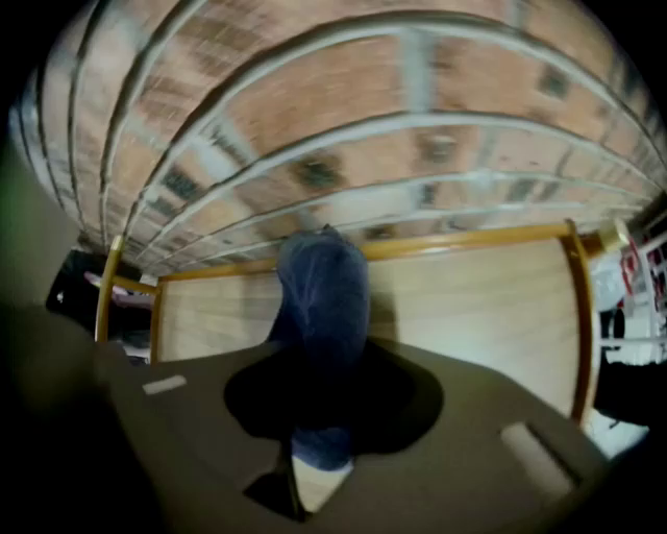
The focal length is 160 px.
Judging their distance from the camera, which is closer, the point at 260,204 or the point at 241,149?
the point at 241,149

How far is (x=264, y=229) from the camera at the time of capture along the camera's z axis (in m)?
0.21

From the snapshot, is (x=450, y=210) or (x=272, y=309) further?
(x=450, y=210)

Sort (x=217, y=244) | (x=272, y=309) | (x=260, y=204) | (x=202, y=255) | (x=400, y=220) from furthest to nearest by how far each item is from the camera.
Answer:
(x=202, y=255)
(x=217, y=244)
(x=400, y=220)
(x=260, y=204)
(x=272, y=309)

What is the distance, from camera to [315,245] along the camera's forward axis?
101 mm

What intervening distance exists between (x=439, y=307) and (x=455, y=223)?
0.545 feet

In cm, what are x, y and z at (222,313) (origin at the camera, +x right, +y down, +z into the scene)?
(-12.8, 5.8, 15.3)

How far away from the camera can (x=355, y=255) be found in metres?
0.09

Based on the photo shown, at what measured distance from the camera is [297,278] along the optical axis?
3.96 inches

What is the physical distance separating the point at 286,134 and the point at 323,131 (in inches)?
1.04

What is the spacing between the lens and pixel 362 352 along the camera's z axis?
3.27 inches

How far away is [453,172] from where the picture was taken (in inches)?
4.48

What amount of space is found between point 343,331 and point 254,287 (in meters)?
0.11

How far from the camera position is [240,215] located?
0.567ft

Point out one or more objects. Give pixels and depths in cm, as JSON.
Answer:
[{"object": "dark blue cloth", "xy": [323, 297], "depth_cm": 8.5}]

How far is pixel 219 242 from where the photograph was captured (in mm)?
235

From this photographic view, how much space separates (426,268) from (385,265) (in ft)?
0.10

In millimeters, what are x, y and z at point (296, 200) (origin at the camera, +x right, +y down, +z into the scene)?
(-40, -65, 157)
